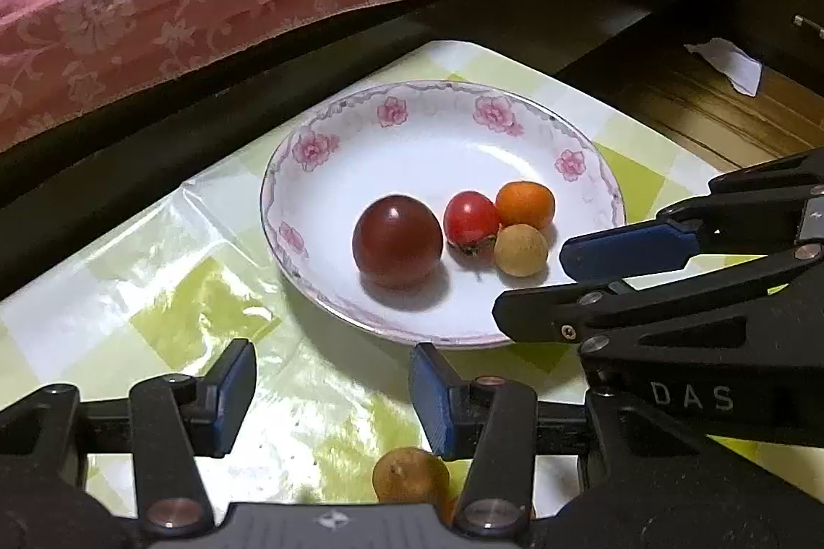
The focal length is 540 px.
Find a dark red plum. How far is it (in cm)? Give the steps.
Location: (397, 241)
Edges: (397, 194), (397, 293)
Span in the image = 293 - 194 = 99 px
True span ≈ 4.5 cm
Depth = focal length * true span / span in the image = 540 * 4.5 / 99 = 24.5 cm
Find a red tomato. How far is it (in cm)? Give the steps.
Location: (471, 219)
Edges: (449, 244), (488, 198)
Span in the image = sqrt((488 - 449)^2 + (244 - 198)^2) = 60 px
True span ≈ 2.9 cm
Depth = focal length * true span / span in the image = 540 * 2.9 / 60 = 26.1 cm
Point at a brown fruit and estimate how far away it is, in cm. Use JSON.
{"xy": [410, 476], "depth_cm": 17.6}
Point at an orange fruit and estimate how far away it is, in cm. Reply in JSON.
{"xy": [525, 205], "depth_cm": 24.9}
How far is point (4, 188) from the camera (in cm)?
25.4
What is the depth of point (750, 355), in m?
0.072
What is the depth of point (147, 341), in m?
0.245
